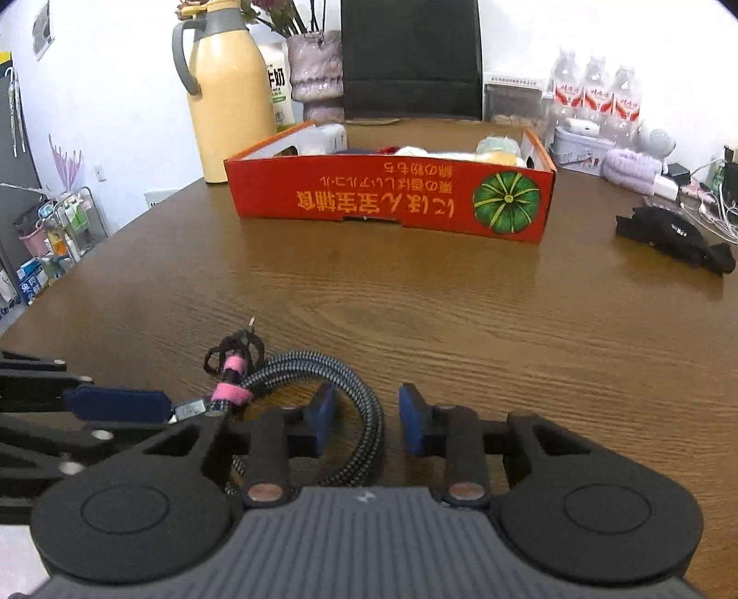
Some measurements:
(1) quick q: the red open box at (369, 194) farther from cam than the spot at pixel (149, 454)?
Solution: yes
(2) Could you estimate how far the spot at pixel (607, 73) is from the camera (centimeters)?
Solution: Depth: 40.2 cm.
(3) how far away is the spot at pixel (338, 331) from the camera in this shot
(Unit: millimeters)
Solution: It's 214 mm away.
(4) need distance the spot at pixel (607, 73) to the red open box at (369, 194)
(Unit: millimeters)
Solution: roughly 556 mm
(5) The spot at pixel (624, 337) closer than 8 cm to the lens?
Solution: no
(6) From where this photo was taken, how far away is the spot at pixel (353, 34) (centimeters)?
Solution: Roughly 47.6 cm from the viewpoint.
